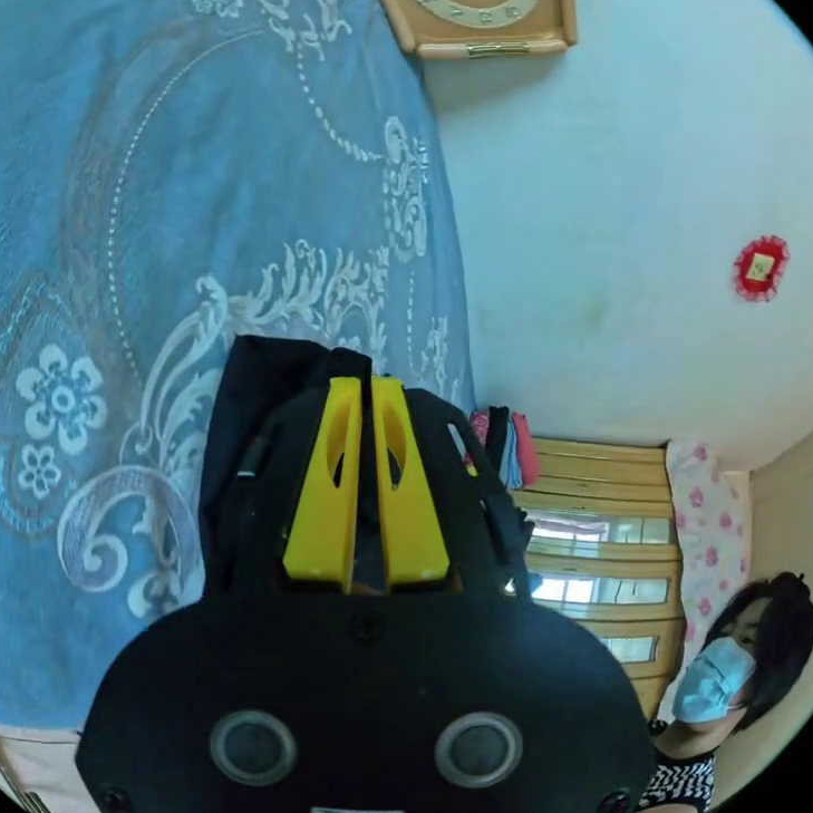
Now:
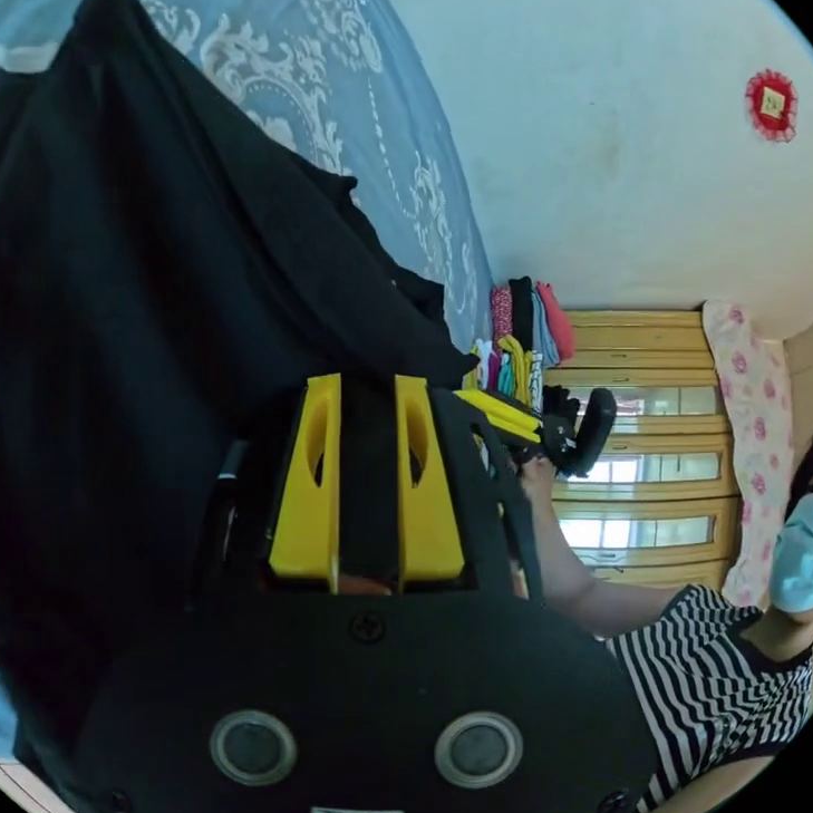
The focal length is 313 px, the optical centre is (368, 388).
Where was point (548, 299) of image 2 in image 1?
[521, 428]
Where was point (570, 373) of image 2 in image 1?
[532, 495]
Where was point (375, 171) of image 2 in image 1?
[400, 349]
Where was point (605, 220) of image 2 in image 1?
[583, 367]
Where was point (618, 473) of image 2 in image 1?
[573, 592]
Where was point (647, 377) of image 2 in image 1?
[605, 506]
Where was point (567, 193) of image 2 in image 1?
[552, 343]
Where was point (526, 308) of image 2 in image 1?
[500, 434]
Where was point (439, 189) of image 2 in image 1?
[444, 341]
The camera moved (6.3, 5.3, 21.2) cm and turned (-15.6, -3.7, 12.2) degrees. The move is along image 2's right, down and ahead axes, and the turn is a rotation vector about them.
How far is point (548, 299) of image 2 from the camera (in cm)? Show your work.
In image 1: (521, 428)
Lens distortion: too large to triangulate
Depth ≈ 170.7 cm
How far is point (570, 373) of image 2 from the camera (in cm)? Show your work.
In image 1: (532, 495)
Lens distortion: too large to triangulate
Depth ≈ 217.7 cm
